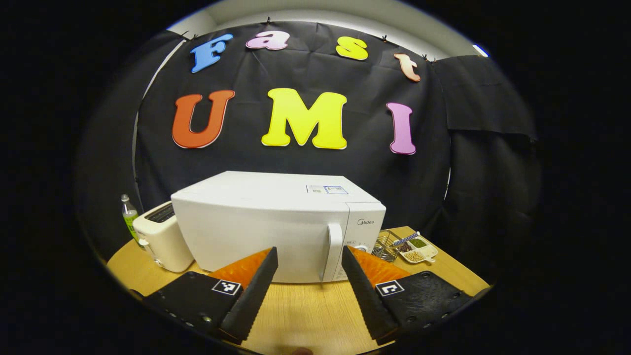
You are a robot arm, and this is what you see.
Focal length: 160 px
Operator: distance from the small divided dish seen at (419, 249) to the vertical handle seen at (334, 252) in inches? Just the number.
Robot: 14.8
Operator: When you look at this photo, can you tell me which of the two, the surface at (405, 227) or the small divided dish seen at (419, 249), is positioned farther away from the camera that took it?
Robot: surface at (405, 227)
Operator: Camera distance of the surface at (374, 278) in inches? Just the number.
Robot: 3.1
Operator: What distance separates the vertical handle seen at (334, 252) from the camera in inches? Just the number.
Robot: 9.1
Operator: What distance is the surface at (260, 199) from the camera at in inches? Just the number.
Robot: 9.6
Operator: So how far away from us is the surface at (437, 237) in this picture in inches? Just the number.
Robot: 28.7
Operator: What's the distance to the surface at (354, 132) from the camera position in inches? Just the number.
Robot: 23.4
